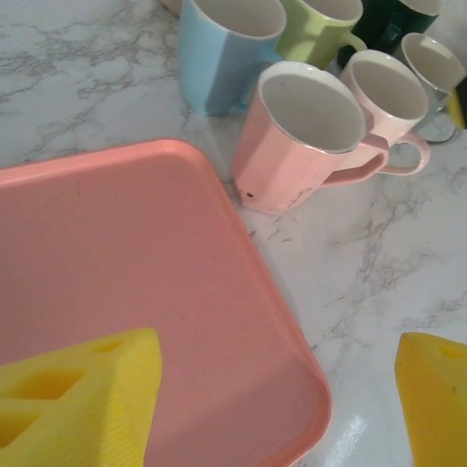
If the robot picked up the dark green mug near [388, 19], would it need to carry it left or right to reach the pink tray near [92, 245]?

Left

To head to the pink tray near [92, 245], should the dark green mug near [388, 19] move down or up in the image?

Down

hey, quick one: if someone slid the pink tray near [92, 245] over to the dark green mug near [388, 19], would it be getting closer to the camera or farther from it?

Farther

